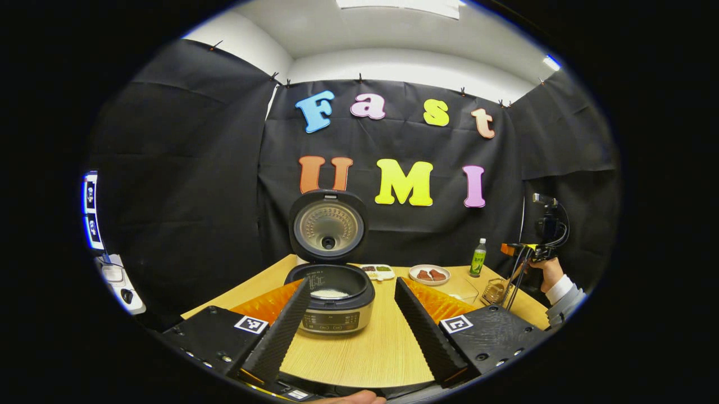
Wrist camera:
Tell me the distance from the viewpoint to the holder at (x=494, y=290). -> Estimated at 39.4 centimeters.
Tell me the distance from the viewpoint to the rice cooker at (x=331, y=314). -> Estimated at 28.8 centimeters.
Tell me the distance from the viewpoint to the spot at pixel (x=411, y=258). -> Estimated at 100.1 centimeters.
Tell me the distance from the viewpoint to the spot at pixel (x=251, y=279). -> Estimated at 54.7 centimeters.
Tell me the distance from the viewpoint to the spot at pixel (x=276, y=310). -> Estimated at 8.7 centimeters.
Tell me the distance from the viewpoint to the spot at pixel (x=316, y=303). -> Estimated at 30.2 centimeters.
